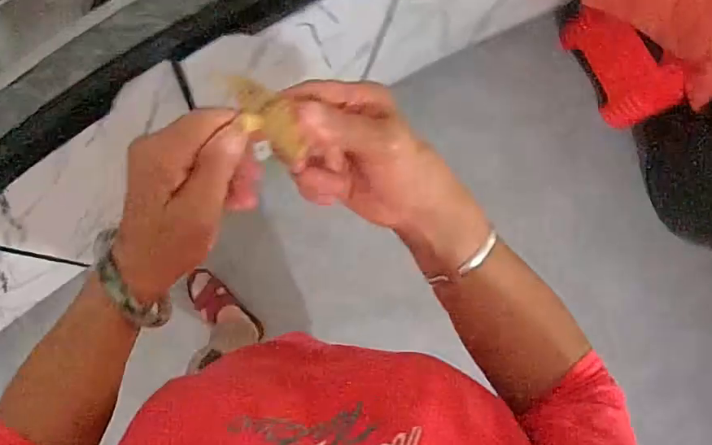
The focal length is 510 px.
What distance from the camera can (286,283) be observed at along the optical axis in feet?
4.459

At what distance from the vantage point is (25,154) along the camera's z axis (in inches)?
21.04

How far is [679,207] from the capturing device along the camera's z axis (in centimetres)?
152.4

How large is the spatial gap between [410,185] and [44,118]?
486 millimetres

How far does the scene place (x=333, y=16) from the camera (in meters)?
0.754

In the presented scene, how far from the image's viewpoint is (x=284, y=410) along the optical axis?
29.2 cm

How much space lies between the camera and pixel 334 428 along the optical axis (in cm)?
27.7

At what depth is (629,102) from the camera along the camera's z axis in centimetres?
147.3

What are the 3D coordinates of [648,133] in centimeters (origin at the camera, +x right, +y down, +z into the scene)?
(100.4, -33.8, 150.2)

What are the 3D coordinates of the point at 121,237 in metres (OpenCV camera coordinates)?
(-0.136, 0.006, 0.272)

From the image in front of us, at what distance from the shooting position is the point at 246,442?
264 millimetres

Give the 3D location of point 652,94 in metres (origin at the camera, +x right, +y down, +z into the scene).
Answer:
(0.969, -0.450, 1.404)

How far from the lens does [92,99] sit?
1.829 feet
